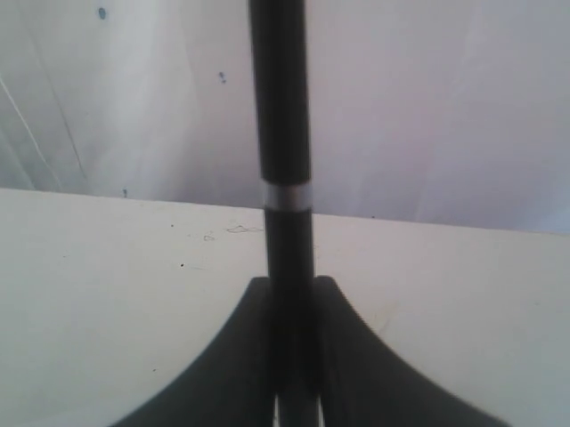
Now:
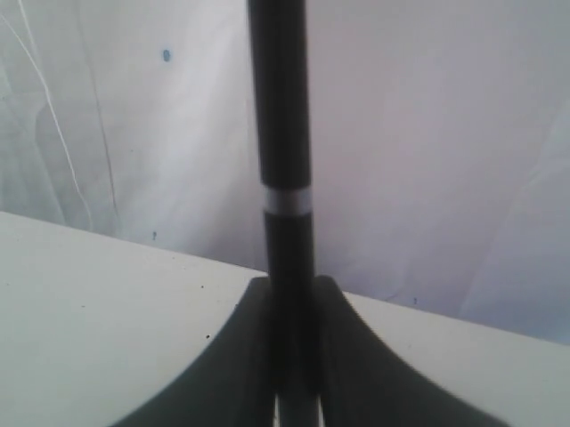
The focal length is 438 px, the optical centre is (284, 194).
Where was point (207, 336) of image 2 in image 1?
[184, 264]
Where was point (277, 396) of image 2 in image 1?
on the gripper
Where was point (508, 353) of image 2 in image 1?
[446, 238]
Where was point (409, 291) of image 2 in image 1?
[366, 206]
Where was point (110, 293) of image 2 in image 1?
[90, 241]
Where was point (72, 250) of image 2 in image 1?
[48, 211]
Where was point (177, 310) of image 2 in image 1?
[153, 247]
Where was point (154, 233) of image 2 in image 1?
[124, 191]
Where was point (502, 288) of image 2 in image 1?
[446, 190]
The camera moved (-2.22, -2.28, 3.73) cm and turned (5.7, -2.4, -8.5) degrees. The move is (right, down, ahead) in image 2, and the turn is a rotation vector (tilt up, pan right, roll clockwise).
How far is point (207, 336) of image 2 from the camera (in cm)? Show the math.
In image 1: (184, 264)
Lens distortion: small
With the camera's turn undone = (184, 264) rotated by (-5.7, 2.4, 8.5) degrees = (189, 294)
Disparity in y = 294 − 336 = -42 px
Pixels from centre = 294 − 194 = 100 px
Depth = (focal length × move down − pixels from centre × move ahead) / disparity = (438 × (-2.28) − 100 × 3.73) / (-42) = (-998.64 − 373) / (-42) = -1371.64 / (-42) = 32.7 cm
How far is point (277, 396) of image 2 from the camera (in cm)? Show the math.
In image 1: it moves with the camera, so can't triangulate
Estimated depth ≈ 10.7 cm
